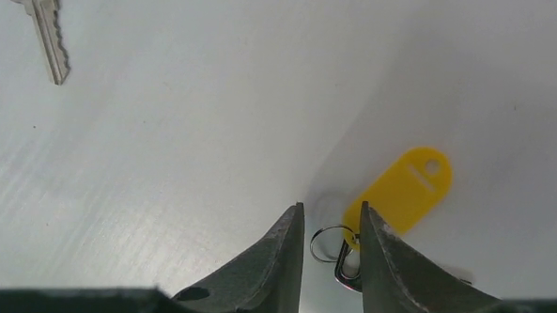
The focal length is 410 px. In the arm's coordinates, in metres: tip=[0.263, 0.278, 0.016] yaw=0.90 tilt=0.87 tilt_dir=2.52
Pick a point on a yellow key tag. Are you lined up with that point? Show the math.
Yellow key tag: at (410, 188)
Where the gripper would land, going straight down: (331, 212)
Error right in the picture ≈ 0.030 m
Error up in the picture ≈ 0.009 m
Picture right, in the arm's axes = (cos(yaw), sin(yaw)) = (cos(0.90), sin(0.90)) = (0.622, 0.783)
Picture up, in the arm's axes = (-sin(yaw), cos(yaw)) = (-0.783, 0.622)
Move = error right · picture right + error up · picture up = 0.030 · (0.622, 0.783) + 0.009 · (-0.783, 0.622) = (0.012, 0.029) m
Target = tip + move = (0.263, 0.278) + (0.012, 0.029) = (0.275, 0.307) m
Length of the move = √(0.012² + 0.029²) = 0.031 m
Lined up (within 0.02 m)? 0.031 ≥ 0.02, so no
